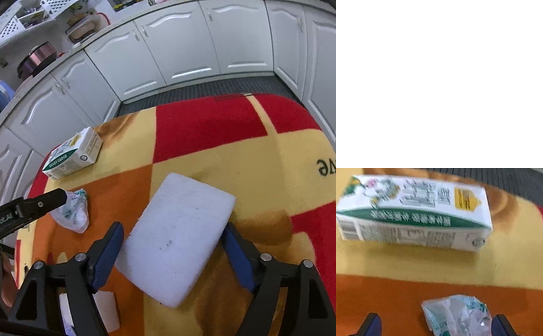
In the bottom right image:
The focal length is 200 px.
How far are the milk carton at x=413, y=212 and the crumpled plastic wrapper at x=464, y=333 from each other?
~8.6 cm
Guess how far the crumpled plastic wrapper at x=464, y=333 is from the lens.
The camera is 11.6 cm from the crumpled plastic wrapper at x=464, y=333.
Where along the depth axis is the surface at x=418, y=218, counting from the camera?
About 13.2 cm.
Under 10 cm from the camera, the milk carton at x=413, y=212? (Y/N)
N
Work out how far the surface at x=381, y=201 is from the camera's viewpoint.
Looks like 13.1 cm.
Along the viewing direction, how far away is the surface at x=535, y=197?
It's 103.7 cm away.
